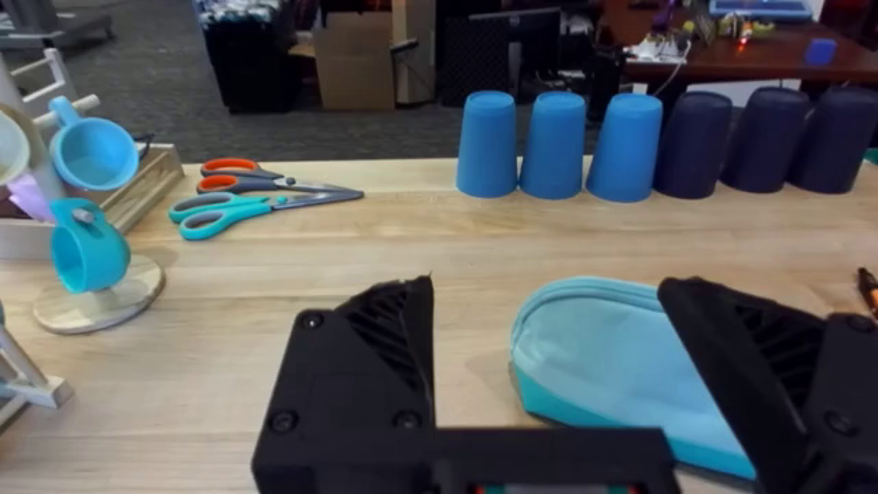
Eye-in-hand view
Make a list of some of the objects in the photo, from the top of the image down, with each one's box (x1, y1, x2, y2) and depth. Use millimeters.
cardboard box: [392, 0, 436, 104], 3166 mm
black computer monitor: [469, 7, 561, 77], 2851 mm
cardboard box: [313, 12, 395, 110], 3051 mm
blue plastic cup: [787, 86, 878, 193], 544 mm
blue plastic cup: [720, 86, 811, 193], 546 mm
blue plastic cup: [457, 91, 517, 198], 562 mm
blue plastic cup: [520, 92, 586, 199], 555 mm
blue plastic cup: [653, 92, 733, 199], 542 mm
blue plastic cup: [586, 93, 663, 202], 546 mm
blue mug: [49, 96, 139, 191], 404 mm
wooden tray: [0, 144, 184, 259], 611 mm
teal handled scissors: [196, 158, 351, 193], 610 mm
teal handled scissors: [169, 189, 364, 240], 540 mm
teal mug: [51, 198, 130, 294], 376 mm
orange black pen: [857, 268, 878, 318], 434 mm
light blue pouch: [512, 277, 755, 479], 308 mm

